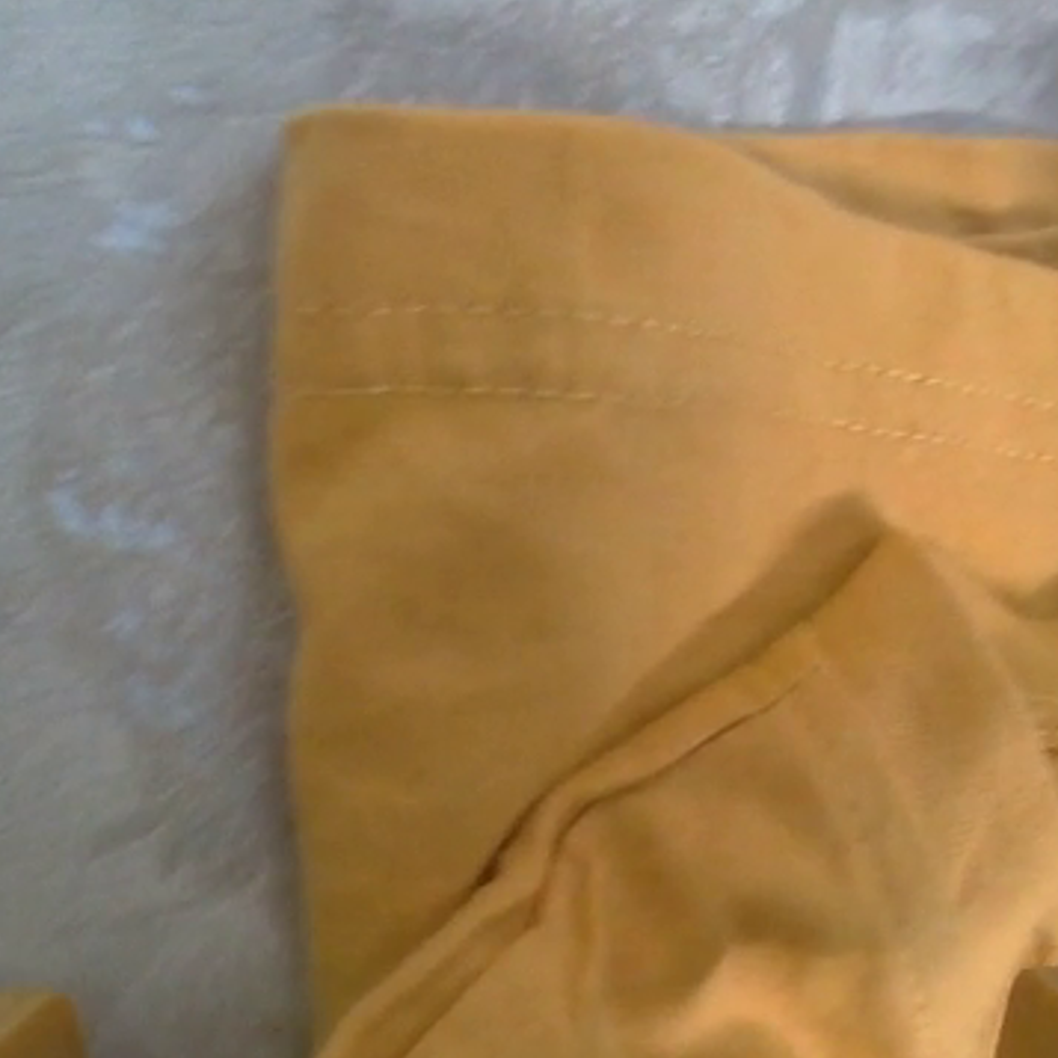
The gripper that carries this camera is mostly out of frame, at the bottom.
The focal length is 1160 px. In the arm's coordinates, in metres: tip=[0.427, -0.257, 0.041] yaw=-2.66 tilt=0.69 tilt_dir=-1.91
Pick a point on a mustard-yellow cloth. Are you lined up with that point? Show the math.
Mustard-yellow cloth: pixel (860, 561)
Going straight down, the gripper lands at: (497, 1006)
Offset right in the picture ≈ 0.045 m
Offset up in the picture ≈ 0.039 m
Picture right, in the arm's axes = (cos(yaw), sin(yaw)) = (cos(-2.66), sin(-2.66)) = (-0.886, -0.463)
Picture up, in the arm's axes = (-sin(yaw), cos(yaw)) = (0.463, -0.886)
Move = offset right × picture right + offset up × picture up = 0.045 × (-0.886, -0.463) + 0.039 × (0.463, -0.886) = (-0.022, -0.055) m
Goal = tip + move = (0.427, -0.257) + (-0.022, -0.055) = (0.405, -0.312) m
Length of the move = √((-0.022)² + (-0.055)²) = 0.059 m
Lined up (within 0.02 m)? 0.059 ≥ 0.02, so no
